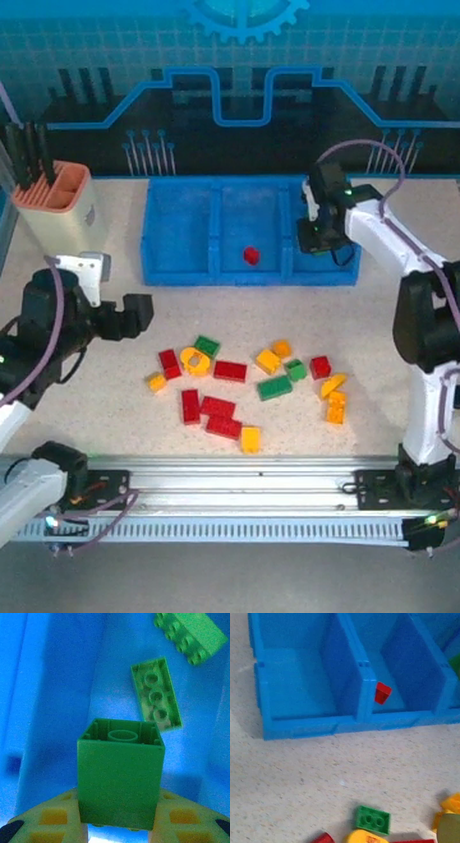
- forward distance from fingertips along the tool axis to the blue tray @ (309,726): 23.7 cm
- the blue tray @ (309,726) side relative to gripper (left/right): left
